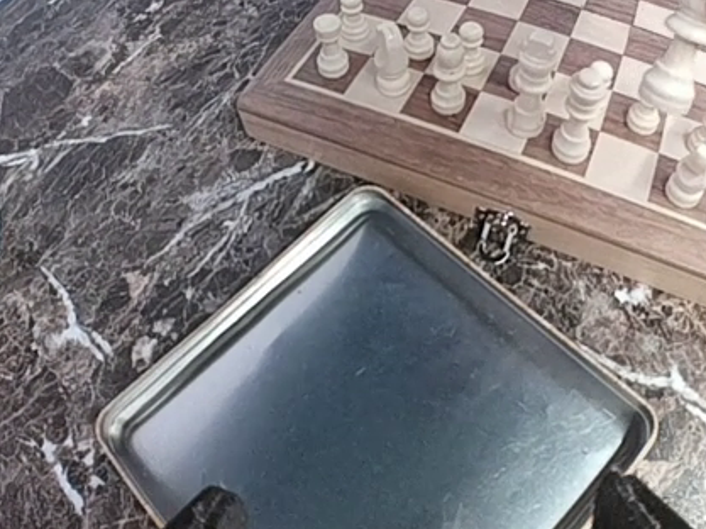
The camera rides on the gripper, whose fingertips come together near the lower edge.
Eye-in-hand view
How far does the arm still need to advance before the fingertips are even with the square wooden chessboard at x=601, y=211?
about 158 millimeters
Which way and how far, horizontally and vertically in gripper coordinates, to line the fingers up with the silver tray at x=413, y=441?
left: 1 millimeter / down: 86 millimeters
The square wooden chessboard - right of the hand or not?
yes
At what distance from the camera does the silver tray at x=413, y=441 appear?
about 216 millimeters
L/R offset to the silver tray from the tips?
left: 1 millimeter
